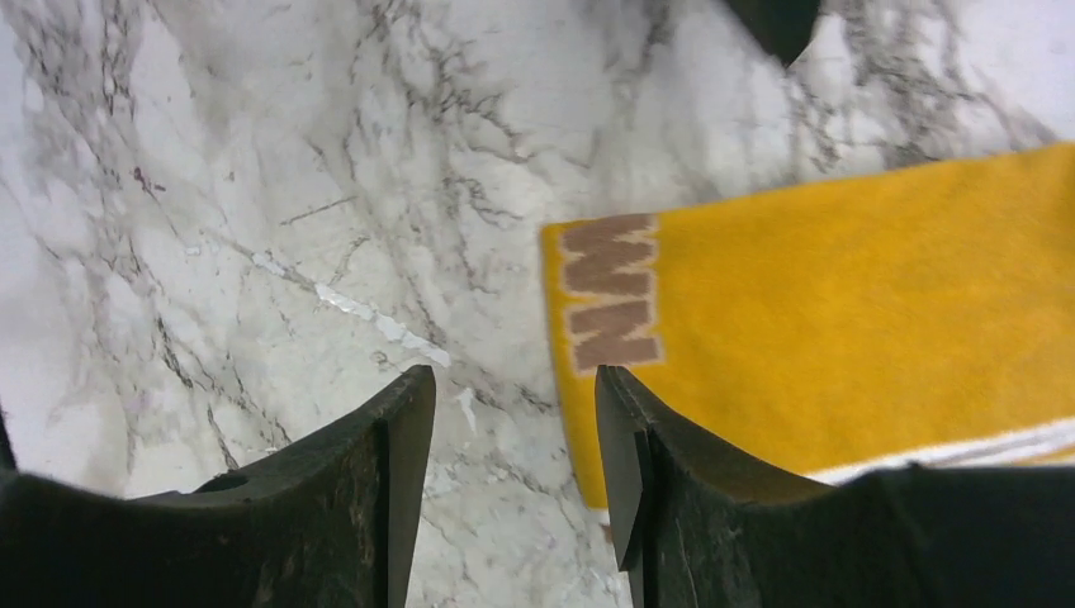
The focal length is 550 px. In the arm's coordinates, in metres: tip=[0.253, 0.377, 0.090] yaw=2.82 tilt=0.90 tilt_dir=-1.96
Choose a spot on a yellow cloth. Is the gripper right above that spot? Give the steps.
Yellow cloth: at (838, 316)
Going straight down, the gripper lands at: (505, 356)
Offset right in the image ≈ 0.139 m
Offset up in the image ≈ 0.017 m
Image right, in the arm's axes = (cos(yaw), sin(yaw)) = (cos(2.82), sin(2.82)) = (-0.949, 0.316)
Image up, in the arm's axes = (-sin(yaw), cos(yaw)) = (-0.316, -0.949)
Move = offset right × image right + offset up × image up = 0.139 × (-0.949, 0.316) + 0.017 × (-0.316, -0.949) = (-0.137, 0.028) m
New position = tip + move = (0.253, 0.377) + (-0.137, 0.028) = (0.116, 0.405) m
Distance to move = √((-0.137)² + 0.028²) = 0.140 m
Lined up (within 0.02 m)? 0.140 ≥ 0.02, so no
